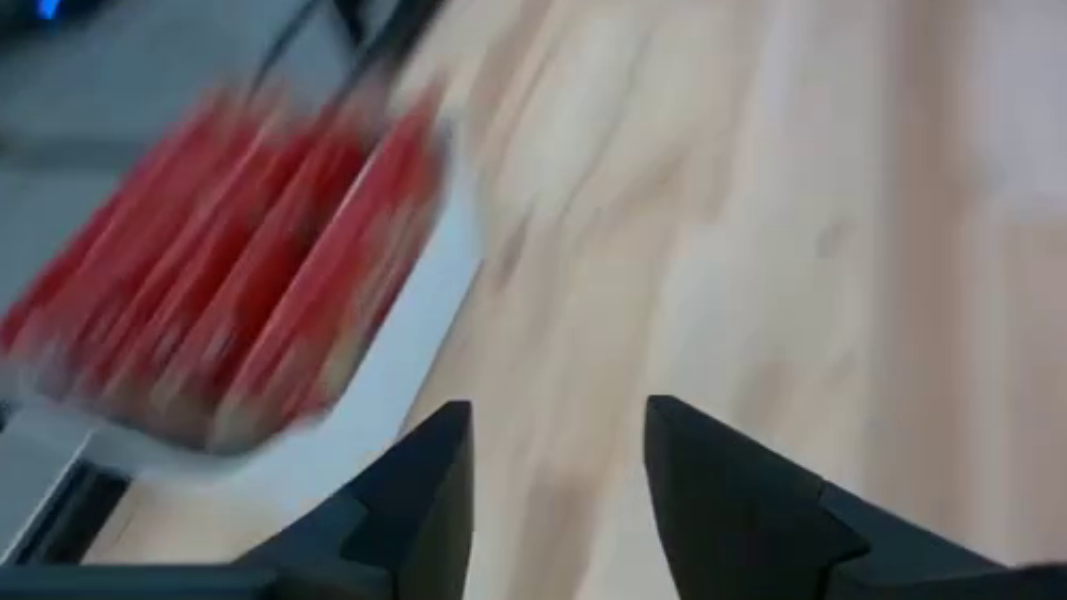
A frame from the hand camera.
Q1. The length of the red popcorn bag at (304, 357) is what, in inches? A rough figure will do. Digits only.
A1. 6

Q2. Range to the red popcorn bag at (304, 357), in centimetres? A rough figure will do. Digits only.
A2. 25

